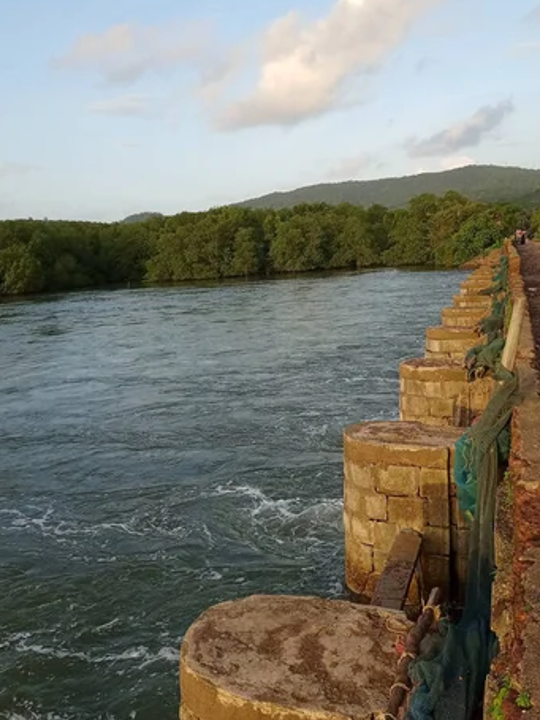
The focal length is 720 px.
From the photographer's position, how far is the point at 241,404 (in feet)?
71.2

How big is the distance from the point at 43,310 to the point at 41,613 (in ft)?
165

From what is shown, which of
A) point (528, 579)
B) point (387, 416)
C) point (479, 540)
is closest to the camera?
point (528, 579)

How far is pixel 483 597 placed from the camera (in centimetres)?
637

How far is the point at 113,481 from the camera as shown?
15914 mm

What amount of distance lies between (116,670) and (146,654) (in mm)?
447

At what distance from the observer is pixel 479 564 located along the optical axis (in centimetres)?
672

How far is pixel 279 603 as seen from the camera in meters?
5.72

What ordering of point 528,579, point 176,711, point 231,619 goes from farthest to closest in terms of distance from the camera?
point 176,711
point 231,619
point 528,579

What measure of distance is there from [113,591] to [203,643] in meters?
6.45

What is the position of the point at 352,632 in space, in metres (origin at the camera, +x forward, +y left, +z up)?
(5.32, -0.61, -2.01)

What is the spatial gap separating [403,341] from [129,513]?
19681mm

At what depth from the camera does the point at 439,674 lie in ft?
15.1

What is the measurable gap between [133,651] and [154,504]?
4.96m

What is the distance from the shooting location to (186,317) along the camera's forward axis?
4679 cm

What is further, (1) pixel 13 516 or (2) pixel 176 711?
(1) pixel 13 516

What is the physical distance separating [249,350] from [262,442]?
47.0 ft

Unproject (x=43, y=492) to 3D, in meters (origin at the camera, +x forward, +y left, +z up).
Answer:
(15.59, 4.93, -2.90)

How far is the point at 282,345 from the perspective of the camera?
106ft

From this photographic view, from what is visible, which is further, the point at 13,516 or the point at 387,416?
the point at 387,416

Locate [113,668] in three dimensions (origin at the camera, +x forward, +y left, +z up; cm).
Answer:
(935, 204, -402)

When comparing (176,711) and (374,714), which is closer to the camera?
(374,714)

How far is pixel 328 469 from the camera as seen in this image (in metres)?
15.5
